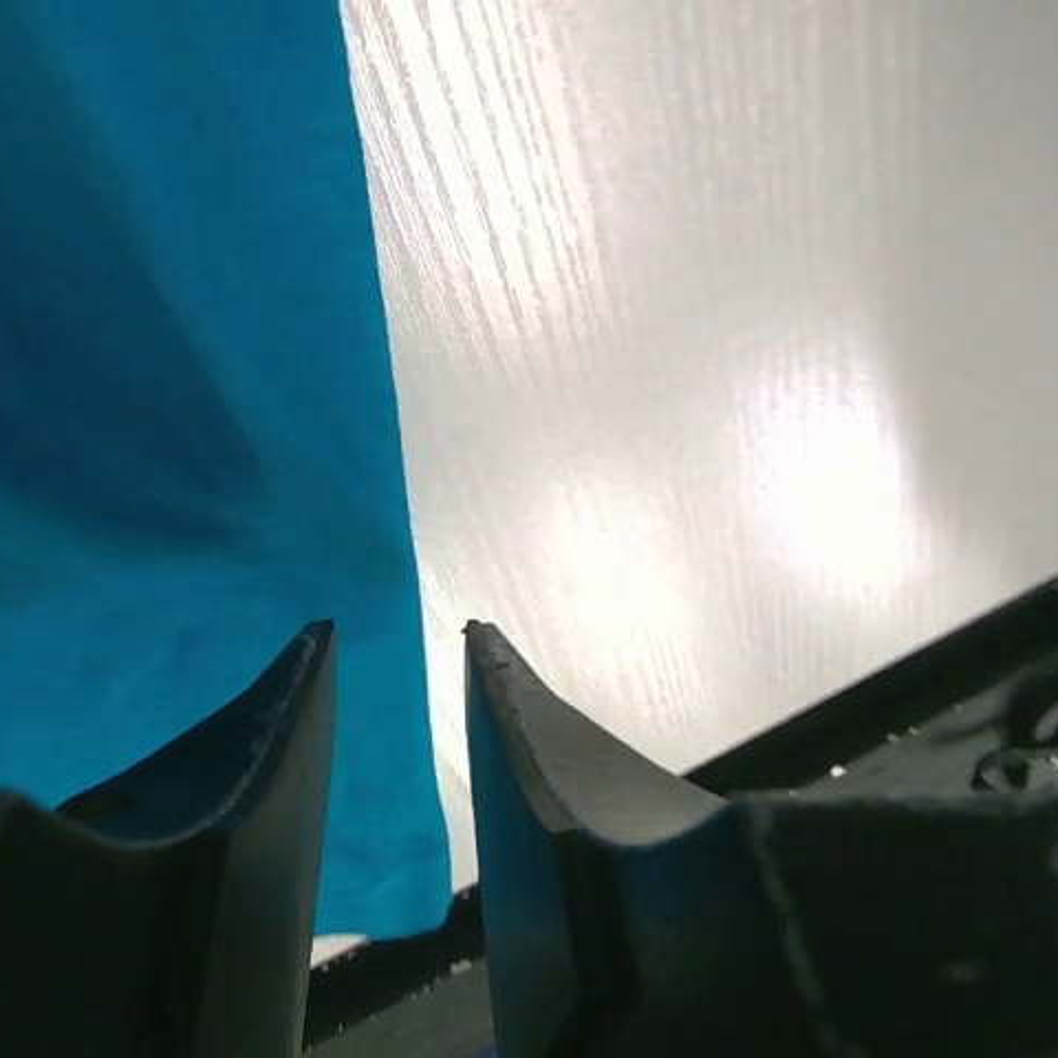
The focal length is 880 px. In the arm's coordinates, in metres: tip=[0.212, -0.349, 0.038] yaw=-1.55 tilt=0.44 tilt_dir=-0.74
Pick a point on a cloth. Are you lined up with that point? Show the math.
Cloth: pixel (51, 439)
Where the gripper would land: (361, 561)
Gap right in the picture ≈ -0.049 m
Gap up in the picture ≈ 0.033 m
Picture right, in the arm's axes = (cos(yaw), sin(yaw)) = (cos(-1.55), sin(-1.55)) = (0.021, -1.000)
Picture up, in the arm's axes = (-sin(yaw), cos(yaw)) = (1.000, 0.021)
Move = gap right × picture right + gap up × picture up = -0.049 × (0.021, -1.000) + 0.033 × (1.000, 0.021) = (0.032, 0.050) m
Goal = tip + move = (0.212, -0.349) + (0.032, 0.050) = (0.244, -0.299) m
Length of the move = √(0.032² + 0.050²) = 0.059 m
Lined up (within 0.02 m)? 0.059 ≥ 0.02, so no
